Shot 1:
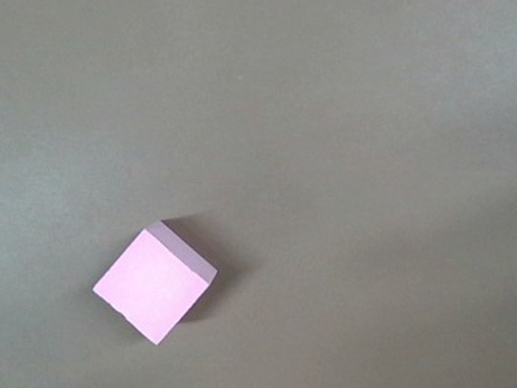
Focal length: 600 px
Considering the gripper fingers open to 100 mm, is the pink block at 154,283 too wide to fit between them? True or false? False
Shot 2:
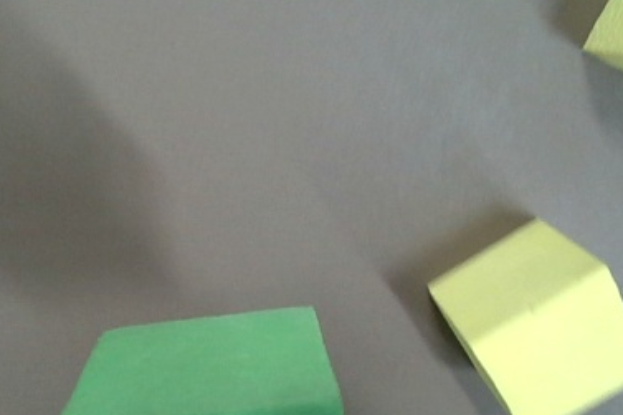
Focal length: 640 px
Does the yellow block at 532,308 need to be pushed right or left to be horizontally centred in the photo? left
